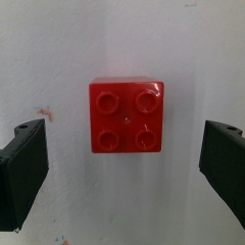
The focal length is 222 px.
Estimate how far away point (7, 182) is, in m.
0.068
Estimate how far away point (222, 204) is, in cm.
14.8
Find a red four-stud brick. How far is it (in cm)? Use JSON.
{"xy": [127, 115], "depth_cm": 9.5}
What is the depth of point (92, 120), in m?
0.096
